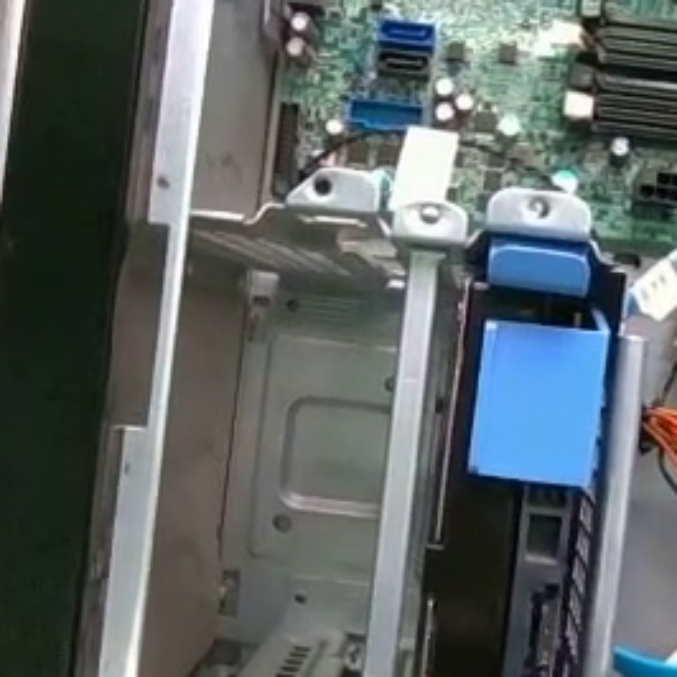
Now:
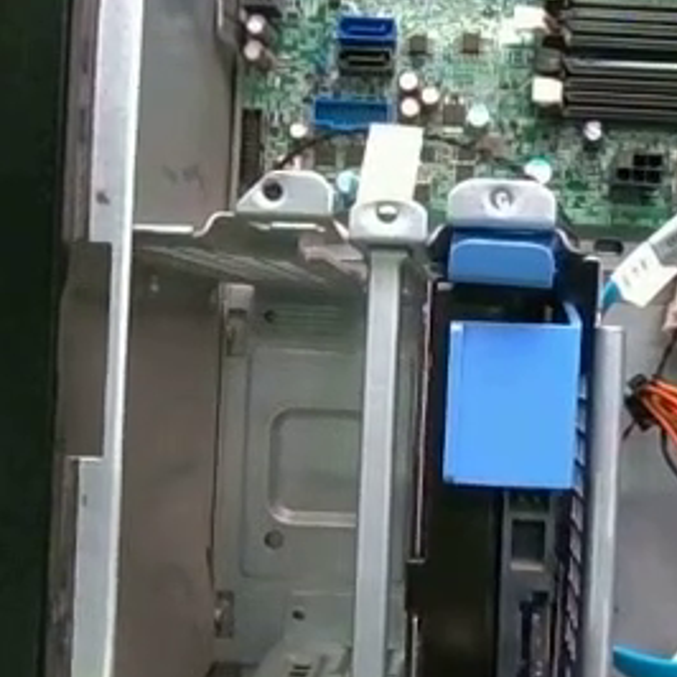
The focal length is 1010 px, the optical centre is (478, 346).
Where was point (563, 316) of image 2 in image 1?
[592, 323]
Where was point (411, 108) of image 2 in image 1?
[445, 113]
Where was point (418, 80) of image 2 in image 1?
[454, 86]
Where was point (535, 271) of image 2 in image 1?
[570, 278]
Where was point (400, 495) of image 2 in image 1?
[423, 484]
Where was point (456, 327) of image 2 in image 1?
[491, 326]
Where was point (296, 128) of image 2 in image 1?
[332, 125]
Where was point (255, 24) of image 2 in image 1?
[299, 21]
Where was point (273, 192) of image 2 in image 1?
[323, 187]
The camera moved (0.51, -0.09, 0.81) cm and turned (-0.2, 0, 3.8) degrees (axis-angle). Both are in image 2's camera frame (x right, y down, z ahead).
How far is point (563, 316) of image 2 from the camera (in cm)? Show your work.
Same point in image 1: (592, 323)
Lens distortion: small
With the camera's turn undone = (592, 323) rotated by (0.2, 0, -3.8) degrees = (590, 312)
Parallax in x = 590 − 563 = 27 px
Pixels from centre = 590 − 478 = 112 px
Depth = (focal length × move right − pixels from centre × move ahead) ÷ parallax = (1010 × 0.51 − 112 × 0.81) ÷ 27 = (515.1 − 90.72) ÷ 27 = 424.38 ÷ 27 = 15.7 cm
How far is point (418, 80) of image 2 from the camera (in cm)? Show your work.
Same point in image 1: (454, 86)
Lens distortion: small
With the camera's turn undone = (454, 86) rotated by (0.2, 0, -3.8) degrees = (437, 84)
Parallax in x = 437 − 418 = 19 px
Pixels from centre = 437 − 478 = -41 px
Depth = (focal length × move right − pixels from centre × move ahead) ÷ parallax = (1010 × 0.51 − (-41) × 0.81) ÷ 19 = (515.1 − (-33.21)) ÷ 19 = 548.31 ÷ 19 = 28.9 cm
